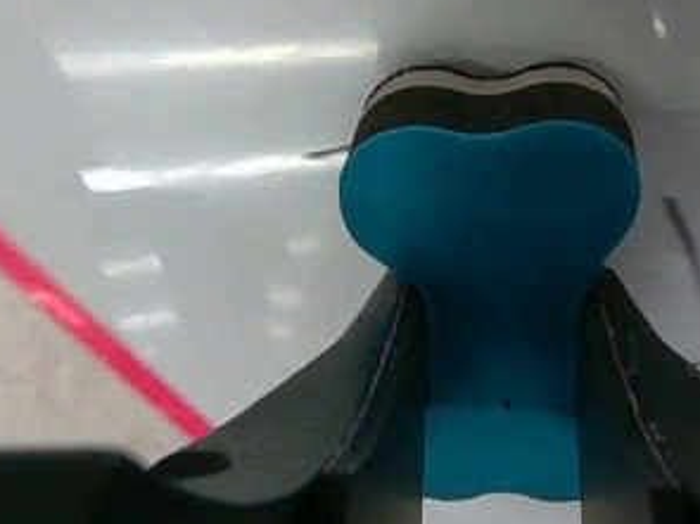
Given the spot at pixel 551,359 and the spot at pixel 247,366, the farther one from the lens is the spot at pixel 247,366.
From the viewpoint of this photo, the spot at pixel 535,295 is 5.0 in away.
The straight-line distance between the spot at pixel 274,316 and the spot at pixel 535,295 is 2.7 in.
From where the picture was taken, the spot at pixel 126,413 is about 13.7 in away.
